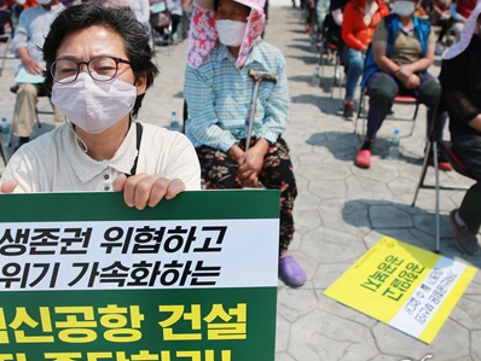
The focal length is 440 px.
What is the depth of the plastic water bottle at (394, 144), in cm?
533.0
